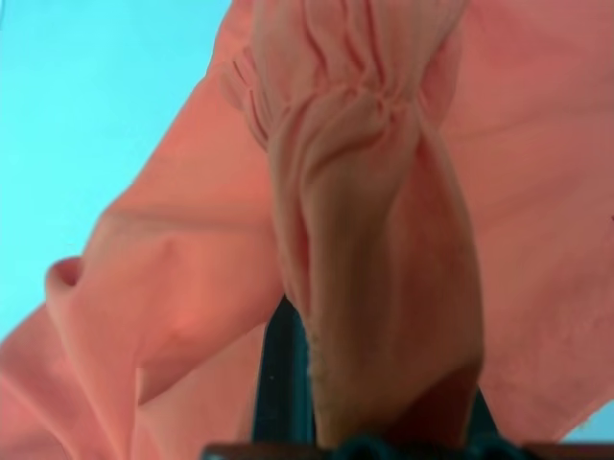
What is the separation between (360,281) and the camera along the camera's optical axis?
0.08 m

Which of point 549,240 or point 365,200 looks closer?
point 365,200

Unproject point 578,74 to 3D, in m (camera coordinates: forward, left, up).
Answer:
(0.133, -0.099, 0.057)

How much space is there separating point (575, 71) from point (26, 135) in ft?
0.95

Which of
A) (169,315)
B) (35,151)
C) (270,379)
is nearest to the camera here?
(270,379)

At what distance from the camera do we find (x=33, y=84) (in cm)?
24.7

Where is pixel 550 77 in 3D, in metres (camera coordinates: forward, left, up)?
(0.134, -0.089, 0.056)

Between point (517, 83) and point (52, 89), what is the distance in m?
0.27

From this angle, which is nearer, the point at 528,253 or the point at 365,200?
the point at 365,200

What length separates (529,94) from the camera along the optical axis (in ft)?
0.44

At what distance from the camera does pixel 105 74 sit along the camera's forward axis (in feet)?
0.79

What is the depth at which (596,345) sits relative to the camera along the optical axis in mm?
110

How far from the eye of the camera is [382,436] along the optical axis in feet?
0.23

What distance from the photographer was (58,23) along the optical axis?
10.19 inches

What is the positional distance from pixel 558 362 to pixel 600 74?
102 mm

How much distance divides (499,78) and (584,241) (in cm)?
6.4

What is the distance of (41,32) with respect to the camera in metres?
0.26

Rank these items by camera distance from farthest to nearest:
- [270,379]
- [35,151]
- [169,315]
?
[35,151]
[169,315]
[270,379]

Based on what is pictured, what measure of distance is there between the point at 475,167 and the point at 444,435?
0.09m

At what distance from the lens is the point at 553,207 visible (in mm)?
128

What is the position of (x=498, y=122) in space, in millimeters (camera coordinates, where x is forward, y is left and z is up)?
(133, -69, 39)

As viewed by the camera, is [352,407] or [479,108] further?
[479,108]

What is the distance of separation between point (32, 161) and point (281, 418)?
9.50 inches
